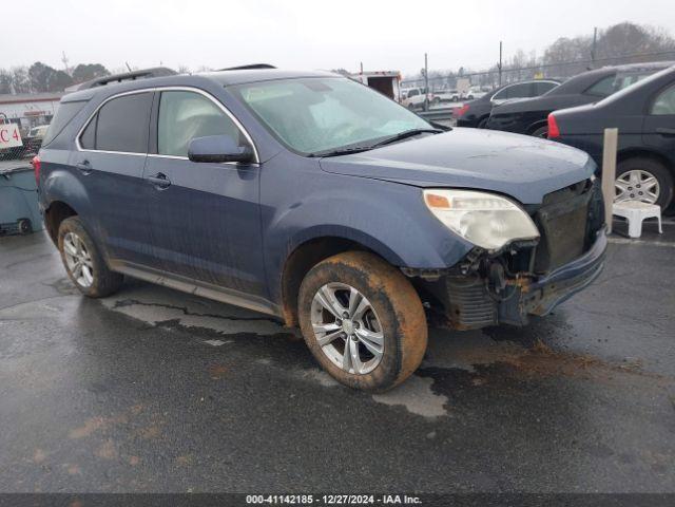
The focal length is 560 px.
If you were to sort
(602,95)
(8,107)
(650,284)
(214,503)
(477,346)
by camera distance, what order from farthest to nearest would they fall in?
(8,107) > (602,95) > (650,284) > (477,346) > (214,503)

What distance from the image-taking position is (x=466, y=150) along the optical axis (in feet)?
10.9

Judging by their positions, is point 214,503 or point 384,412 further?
point 384,412

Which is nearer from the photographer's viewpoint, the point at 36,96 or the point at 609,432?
the point at 609,432

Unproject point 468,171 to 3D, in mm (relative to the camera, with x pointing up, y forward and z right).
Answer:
(419, 2896, 674)

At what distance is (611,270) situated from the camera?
15.8 ft

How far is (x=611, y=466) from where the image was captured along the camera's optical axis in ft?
8.11

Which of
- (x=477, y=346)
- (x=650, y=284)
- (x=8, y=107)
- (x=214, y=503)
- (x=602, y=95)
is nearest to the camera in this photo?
(x=214, y=503)

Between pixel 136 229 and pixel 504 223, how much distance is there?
277 centimetres

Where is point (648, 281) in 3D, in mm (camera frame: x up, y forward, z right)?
(-224, 4527, 2490)

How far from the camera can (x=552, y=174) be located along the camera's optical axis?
304cm

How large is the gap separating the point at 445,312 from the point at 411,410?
0.55 m

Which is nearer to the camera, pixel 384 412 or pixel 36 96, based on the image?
pixel 384 412

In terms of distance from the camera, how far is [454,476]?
8.15 ft

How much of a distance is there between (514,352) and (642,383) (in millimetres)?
733

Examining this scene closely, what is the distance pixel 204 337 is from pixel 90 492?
5.49ft

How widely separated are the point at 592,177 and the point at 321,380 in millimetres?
2046

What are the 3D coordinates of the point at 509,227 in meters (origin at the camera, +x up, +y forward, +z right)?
(0.13, 2.76, 0.84)

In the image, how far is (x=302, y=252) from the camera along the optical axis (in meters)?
3.30

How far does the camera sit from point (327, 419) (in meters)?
2.99

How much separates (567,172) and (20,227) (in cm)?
833

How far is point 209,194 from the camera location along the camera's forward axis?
11.8 ft

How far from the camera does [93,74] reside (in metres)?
76.2
